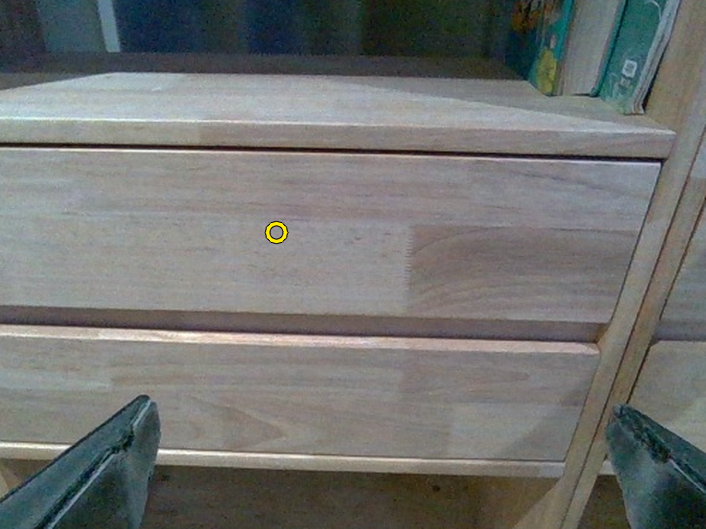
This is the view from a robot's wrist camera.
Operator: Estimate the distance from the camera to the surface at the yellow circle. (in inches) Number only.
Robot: 16.3
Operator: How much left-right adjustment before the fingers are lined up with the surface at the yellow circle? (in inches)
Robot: 1.9 to the left
